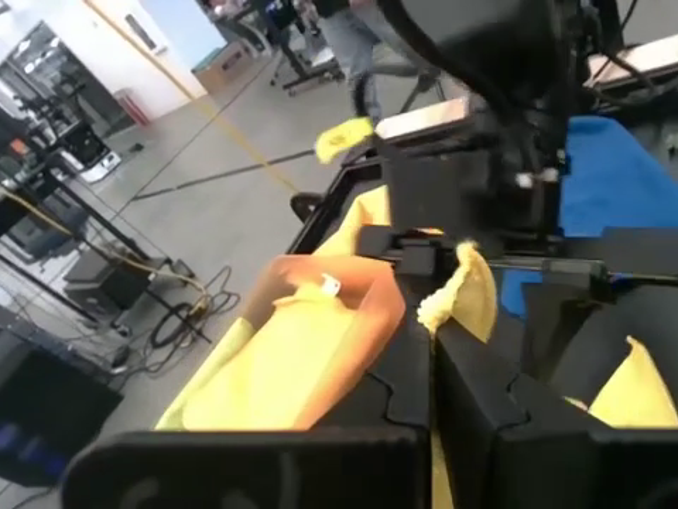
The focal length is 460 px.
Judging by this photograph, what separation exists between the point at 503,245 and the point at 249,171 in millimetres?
3784

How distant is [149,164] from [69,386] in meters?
3.57

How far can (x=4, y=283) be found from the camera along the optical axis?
3071 millimetres

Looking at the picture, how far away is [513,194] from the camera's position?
0.20 metres

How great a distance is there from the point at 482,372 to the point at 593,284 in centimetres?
14.9

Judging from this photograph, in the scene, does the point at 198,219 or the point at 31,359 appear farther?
the point at 198,219

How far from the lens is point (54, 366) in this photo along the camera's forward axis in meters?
2.29

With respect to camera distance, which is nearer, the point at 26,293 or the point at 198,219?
the point at 26,293

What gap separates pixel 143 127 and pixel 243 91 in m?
1.59

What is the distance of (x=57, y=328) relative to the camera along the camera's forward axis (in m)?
3.08

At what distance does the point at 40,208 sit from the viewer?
9.364 feet

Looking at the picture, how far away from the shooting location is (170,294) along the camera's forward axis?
3.00 metres

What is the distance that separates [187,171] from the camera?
4716mm

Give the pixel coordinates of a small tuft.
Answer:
(454,286)

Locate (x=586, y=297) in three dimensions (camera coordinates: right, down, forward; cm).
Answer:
(11.0, 1.9, 19.2)

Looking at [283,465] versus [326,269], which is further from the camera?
[326,269]

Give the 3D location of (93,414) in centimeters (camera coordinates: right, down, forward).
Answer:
(-122.0, 80.6, 241.4)

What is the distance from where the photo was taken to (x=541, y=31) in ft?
0.63
